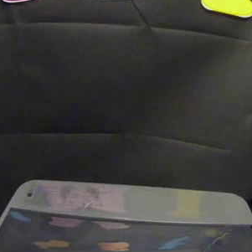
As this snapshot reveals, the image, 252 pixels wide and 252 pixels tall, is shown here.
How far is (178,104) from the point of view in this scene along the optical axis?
741mm

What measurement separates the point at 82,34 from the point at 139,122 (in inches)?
12.43

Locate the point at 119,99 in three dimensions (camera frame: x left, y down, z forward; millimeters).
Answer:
(15, -83, 730)

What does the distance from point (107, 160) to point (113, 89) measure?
256 millimetres

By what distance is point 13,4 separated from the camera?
0.586 m

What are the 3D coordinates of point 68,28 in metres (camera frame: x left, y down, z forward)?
(0.137, -0.279, 0.631)

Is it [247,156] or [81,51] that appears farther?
[247,156]

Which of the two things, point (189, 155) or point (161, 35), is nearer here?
point (161, 35)

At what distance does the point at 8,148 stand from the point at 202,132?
0.594 metres

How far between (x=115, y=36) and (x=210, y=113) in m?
0.353

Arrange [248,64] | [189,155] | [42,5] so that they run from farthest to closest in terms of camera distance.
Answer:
[189,155]
[248,64]
[42,5]

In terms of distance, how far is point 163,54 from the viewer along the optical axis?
0.671 meters

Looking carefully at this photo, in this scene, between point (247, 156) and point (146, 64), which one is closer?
point (146, 64)

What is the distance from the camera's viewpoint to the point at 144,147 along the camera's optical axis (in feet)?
2.651

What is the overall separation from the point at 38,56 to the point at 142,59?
263 mm

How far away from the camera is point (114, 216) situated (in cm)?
35.1

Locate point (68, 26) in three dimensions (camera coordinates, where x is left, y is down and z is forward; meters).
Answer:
(0.136, -0.286, 0.627)

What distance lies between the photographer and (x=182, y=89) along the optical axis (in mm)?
719

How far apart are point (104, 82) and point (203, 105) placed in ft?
0.916

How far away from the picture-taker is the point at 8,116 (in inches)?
29.16

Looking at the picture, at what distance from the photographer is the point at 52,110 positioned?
2.422ft

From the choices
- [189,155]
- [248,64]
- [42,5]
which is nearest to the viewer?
[42,5]

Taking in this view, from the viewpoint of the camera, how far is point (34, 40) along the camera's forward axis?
64.0 cm
